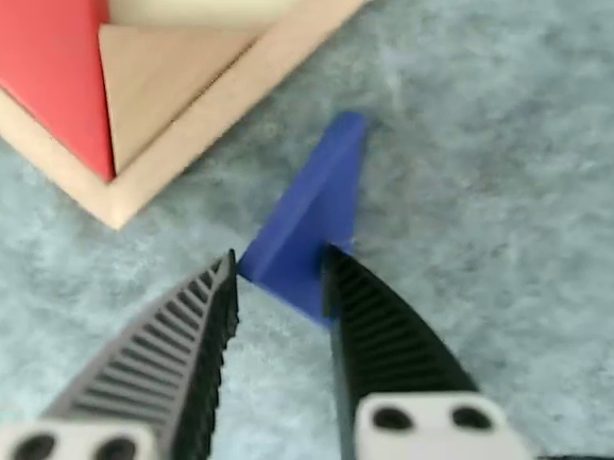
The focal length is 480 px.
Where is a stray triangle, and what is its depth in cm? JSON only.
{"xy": [306, 217], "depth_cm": 11.8}
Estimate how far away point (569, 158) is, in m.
0.126
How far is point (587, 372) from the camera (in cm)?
15.3
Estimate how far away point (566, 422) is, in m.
0.160
